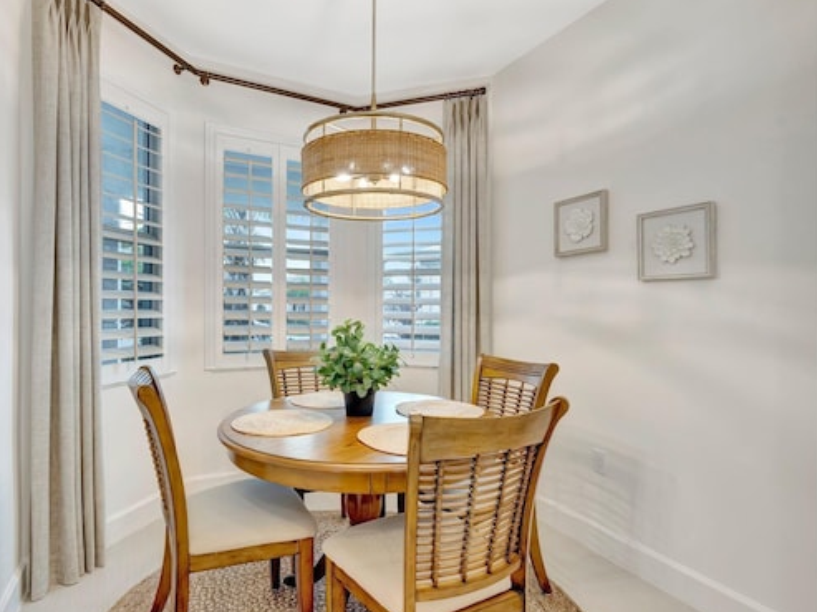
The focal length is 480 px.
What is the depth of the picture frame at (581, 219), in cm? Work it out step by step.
Edges: (581, 194), (581, 255)
True size ≈ 33.0 cm
Size in pixels = 255 - 194 = 61 px
Distance = focal length * true size / size in pixels = 480 * 33.0 / 61 = 259.7 cm
